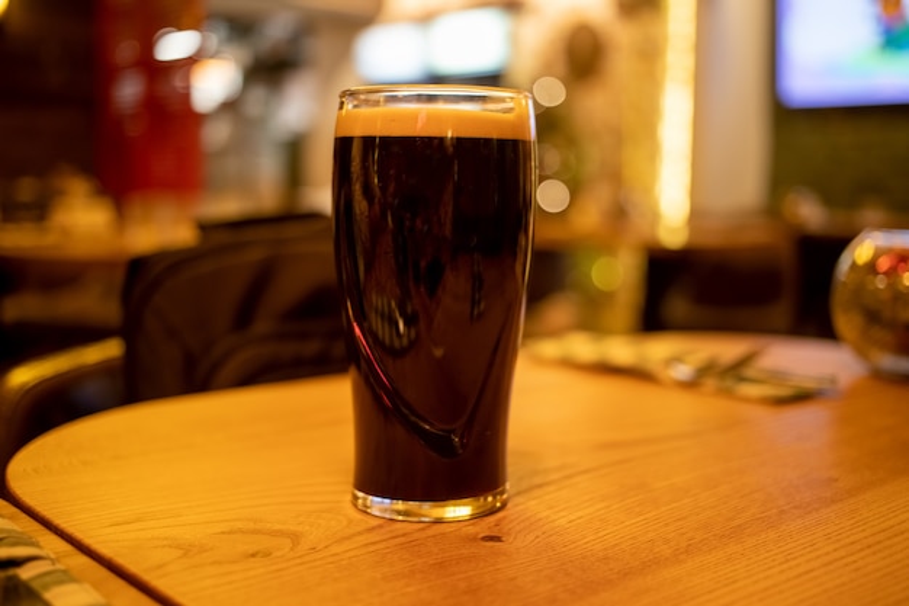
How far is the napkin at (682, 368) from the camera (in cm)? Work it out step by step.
Opposite edges: (541, 337), (830, 392)
Physical span ≈ 27.9 cm
Span in pixels = √((830 − 541)² + (392 − 337)²) = 294 px
Focal length ≈ 990 px
Depth = focal length × physical span / span in pixels = 990 × 27.9 / 294 = 93.9 cm
